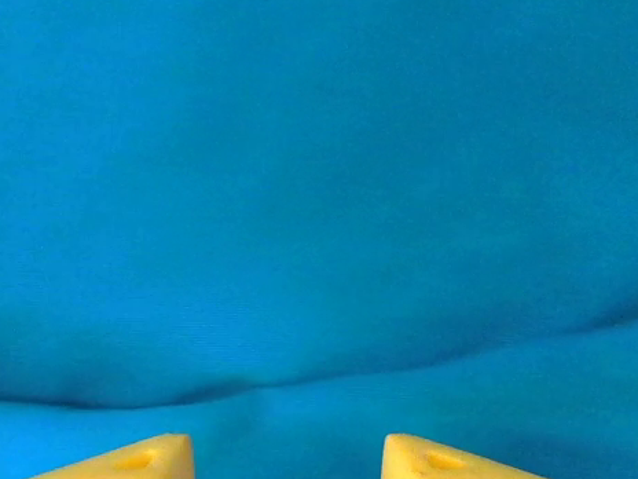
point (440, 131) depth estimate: 95 mm
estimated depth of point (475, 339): 102 mm
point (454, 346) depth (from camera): 104 mm
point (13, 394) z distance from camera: 154 mm
